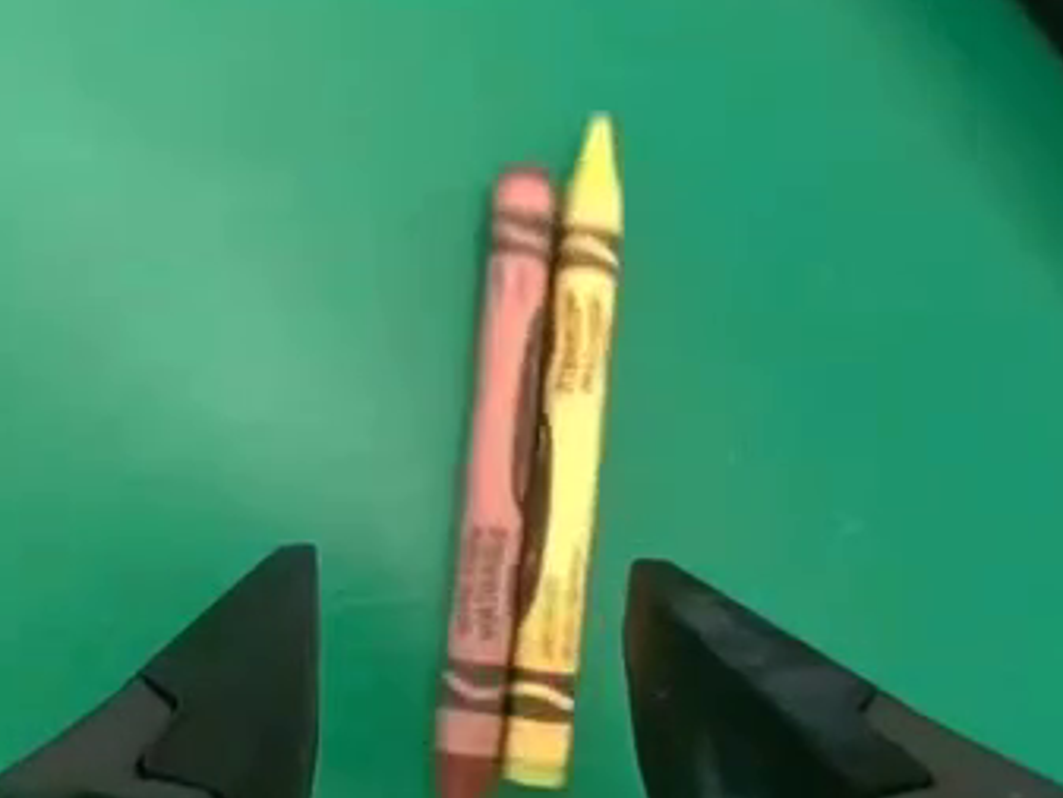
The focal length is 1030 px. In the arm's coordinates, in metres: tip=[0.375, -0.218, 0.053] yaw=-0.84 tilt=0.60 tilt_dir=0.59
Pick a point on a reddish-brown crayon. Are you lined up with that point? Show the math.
Reddish-brown crayon: at (484, 493)
Spot straight below the gripper: (465, 610)
Offset right in the picture ≈ 0.003 m
Offset up in the picture ≈ 0.014 m
Picture right, in the arm's axes = (cos(yaw), sin(yaw)) = (cos(-0.84), sin(-0.84)) = (0.667, -0.745)
Picture up, in the arm's axes = (-sin(yaw), cos(yaw)) = (0.745, 0.667)
Move = offset right * picture right + offset up * picture up = 0.003 * (0.667, -0.745) + 0.014 * (0.745, 0.667) = (0.012, 0.007) m
Goal = tip + move = (0.375, -0.218) + (0.012, 0.007) = (0.387, -0.211) m
Distance to move = sqrt(0.012^2 + 0.007^2) = 0.014 m
Lined up (within 0.02 m)? 0.014 < 0.02, so yes
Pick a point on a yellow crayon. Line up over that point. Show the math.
Yellow crayon: at (563, 458)
Spot straight below the gripper: (465, 610)
Offset right in the picture ≈ 0.012 m
Offset up in the picture ≈ 0.018 m
Picture right, in the arm's axes = (cos(yaw), sin(yaw)) = (cos(-0.84), sin(-0.84)) = (0.667, -0.745)
Picture up, in the arm's axes = (-sin(yaw), cos(yaw)) = (0.745, 0.667)
Move = offset right * picture right + offset up * picture up = 0.012 * (0.667, -0.745) + 0.018 * (0.745, 0.667) = (0.021, 0.003) m
Goal = tip + move = (0.375, -0.218) + (0.021, 0.003) = (0.396, -0.215) m
Distance to move = sqrt(0.021^2 + 0.003^2) = 0.021 m
Already lined up (within 0.02 m)? 0.021 >= 0.02, so no
